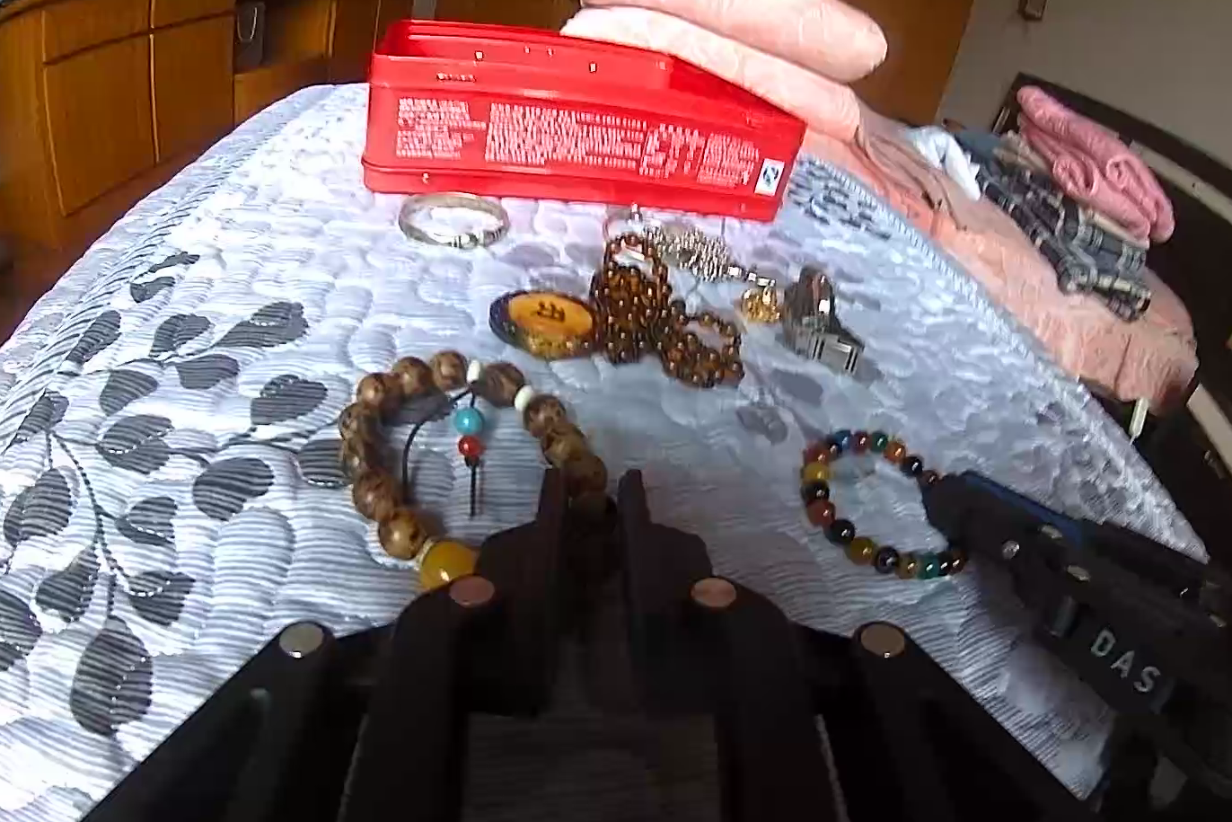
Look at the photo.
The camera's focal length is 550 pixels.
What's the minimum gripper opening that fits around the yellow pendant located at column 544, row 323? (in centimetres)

That'd be about 3.5 centimetres.

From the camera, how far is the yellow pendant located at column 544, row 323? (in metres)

It's 0.178 metres away.

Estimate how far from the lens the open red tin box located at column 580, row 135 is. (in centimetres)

Approximately 25.9 centimetres.

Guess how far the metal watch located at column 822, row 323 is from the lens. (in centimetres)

It's 20.4 centimetres away.

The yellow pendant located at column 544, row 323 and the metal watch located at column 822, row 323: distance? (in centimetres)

About 10.9 centimetres.

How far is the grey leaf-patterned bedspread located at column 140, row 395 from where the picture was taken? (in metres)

Estimated at 0.121 metres.

